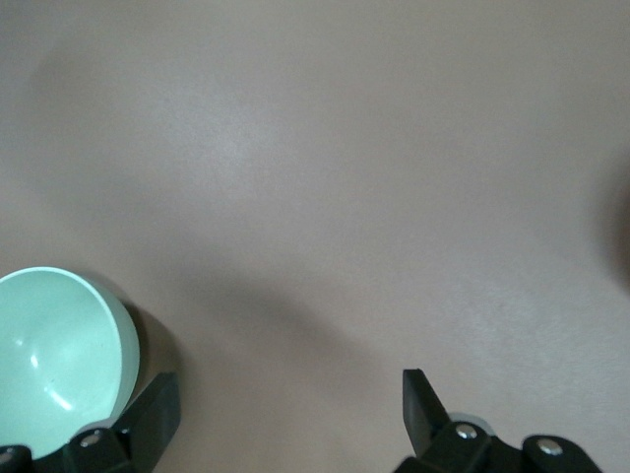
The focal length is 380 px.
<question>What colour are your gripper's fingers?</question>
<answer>Your gripper's fingers are black.</answer>
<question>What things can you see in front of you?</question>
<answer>You can see a mint green bowl, a plain greyish surface and the black fingers of your gripper.</answer>
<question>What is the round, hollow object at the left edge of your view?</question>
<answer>A bowl</answer>
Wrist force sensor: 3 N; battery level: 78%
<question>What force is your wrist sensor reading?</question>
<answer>Your wrist force sensor is reading 3 N.</answer>
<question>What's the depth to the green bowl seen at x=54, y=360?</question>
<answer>The estimated depth of the green bowl seen at x=54, y=360 from the camera is 11.8 inches.</answer>
